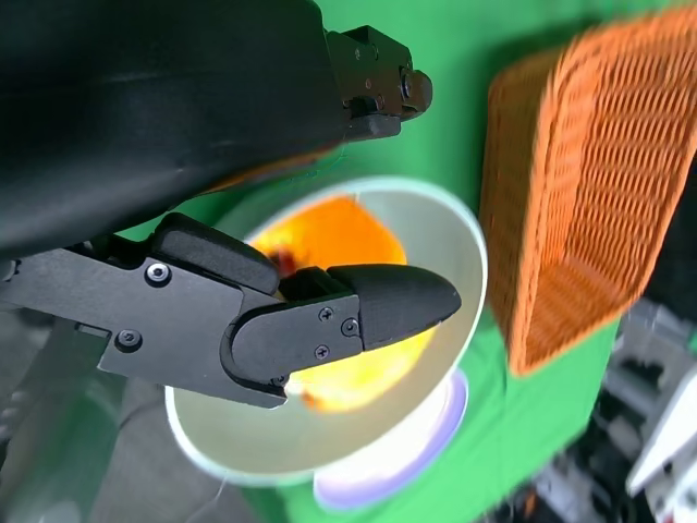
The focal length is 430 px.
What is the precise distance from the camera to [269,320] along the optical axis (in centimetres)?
11.1

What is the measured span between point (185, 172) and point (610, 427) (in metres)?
1.875

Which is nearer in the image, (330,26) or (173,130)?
(173,130)

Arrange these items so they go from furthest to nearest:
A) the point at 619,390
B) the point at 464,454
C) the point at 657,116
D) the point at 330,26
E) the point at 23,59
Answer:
1. the point at 619,390
2. the point at 464,454
3. the point at 657,116
4. the point at 330,26
5. the point at 23,59

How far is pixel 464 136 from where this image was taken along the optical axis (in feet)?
1.092

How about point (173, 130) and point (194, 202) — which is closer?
point (173, 130)

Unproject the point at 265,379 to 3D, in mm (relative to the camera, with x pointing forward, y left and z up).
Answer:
(119, 25, -33)

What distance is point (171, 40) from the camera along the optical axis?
0.233 ft

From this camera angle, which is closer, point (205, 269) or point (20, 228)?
point (20, 228)

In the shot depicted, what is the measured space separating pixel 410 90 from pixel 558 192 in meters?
0.313

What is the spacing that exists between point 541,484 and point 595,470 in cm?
88.0

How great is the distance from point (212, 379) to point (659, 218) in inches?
17.27

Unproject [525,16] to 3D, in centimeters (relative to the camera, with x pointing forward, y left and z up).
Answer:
(30.4, -12.2, 17.6)

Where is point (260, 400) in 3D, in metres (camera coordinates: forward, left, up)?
(0.123, 0.027, -0.040)

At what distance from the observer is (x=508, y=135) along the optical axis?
30.7 centimetres

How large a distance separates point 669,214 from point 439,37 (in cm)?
28.2

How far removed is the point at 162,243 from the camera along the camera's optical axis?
0.325ft

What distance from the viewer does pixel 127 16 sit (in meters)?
0.067

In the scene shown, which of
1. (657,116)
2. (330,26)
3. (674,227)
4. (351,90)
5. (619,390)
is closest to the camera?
(351,90)

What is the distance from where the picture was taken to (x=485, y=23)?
0.959ft

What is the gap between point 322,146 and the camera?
102 mm

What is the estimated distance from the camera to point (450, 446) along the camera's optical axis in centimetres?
57.5
